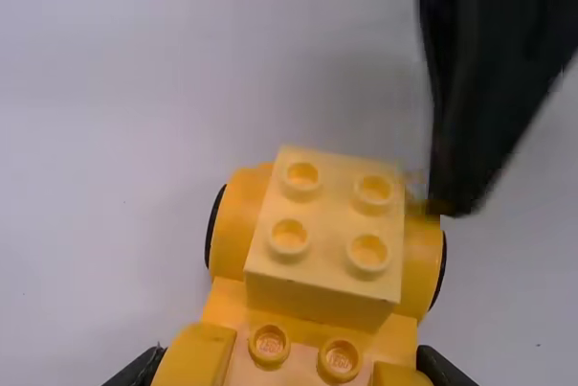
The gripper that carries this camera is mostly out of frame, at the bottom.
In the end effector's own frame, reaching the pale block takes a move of 0.009 m to the right, 0.040 m up and 0.002 m back.
